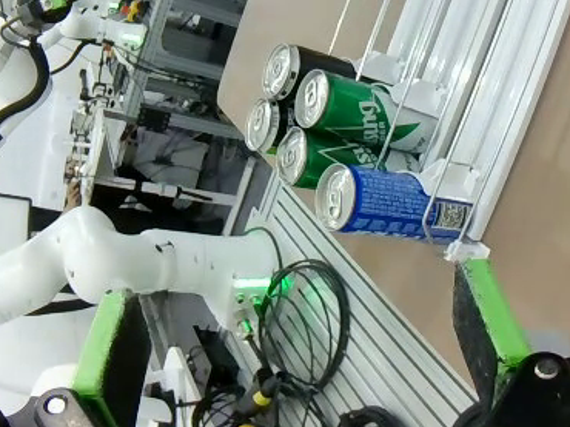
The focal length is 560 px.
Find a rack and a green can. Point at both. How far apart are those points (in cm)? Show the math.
Rack: at (466, 59), depth ≈ 52.4 cm
Green can: at (348, 108), depth ≈ 47.2 cm
Offset across the image ≈ 12.4 cm
Depth offset = 52.4 - 47.2 = 5.2 cm
Straight-line distance = √(offset across the image² + depth offset²) = √(12.4² + 5.2²) = 13.4 cm
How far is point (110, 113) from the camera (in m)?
2.630
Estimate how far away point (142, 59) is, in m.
2.463
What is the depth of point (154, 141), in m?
3.466
